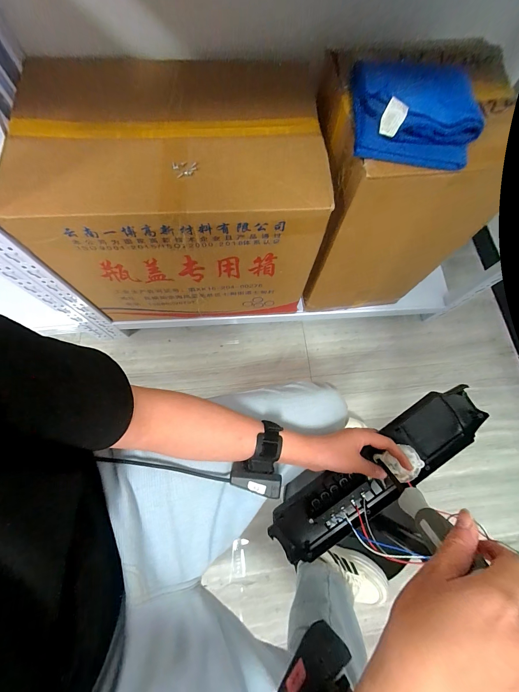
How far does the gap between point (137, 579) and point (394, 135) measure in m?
0.670

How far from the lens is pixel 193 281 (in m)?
0.688

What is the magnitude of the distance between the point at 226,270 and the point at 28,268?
0.416 meters

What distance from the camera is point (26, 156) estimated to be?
526mm

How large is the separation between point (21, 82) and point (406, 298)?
1141 millimetres

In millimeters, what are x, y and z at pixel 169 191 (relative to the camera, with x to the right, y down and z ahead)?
(-157, -269, 497)

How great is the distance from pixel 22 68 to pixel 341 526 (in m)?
1.050

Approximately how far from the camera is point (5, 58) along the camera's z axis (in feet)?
1.854

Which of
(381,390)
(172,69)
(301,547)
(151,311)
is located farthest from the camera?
(381,390)

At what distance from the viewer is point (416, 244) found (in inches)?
25.89

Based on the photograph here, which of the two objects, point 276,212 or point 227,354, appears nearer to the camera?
point 276,212

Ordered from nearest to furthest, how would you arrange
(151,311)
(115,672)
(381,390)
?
1. (115,672)
2. (151,311)
3. (381,390)

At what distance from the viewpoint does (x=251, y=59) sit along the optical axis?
1.988ft

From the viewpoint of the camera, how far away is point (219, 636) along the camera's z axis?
0.352 metres

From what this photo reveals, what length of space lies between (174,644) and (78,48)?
119.6cm

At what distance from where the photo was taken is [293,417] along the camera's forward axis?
442 millimetres

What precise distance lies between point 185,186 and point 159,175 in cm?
5.2

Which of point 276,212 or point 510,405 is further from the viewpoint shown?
point 510,405

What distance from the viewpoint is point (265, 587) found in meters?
0.824

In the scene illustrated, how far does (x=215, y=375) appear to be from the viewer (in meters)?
1.012

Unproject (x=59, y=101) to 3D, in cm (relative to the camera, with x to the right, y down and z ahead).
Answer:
(-45.2, -55.0, 64.4)

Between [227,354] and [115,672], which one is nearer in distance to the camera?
[115,672]

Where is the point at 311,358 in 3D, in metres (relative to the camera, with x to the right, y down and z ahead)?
(0.189, 0.046, 1.046)
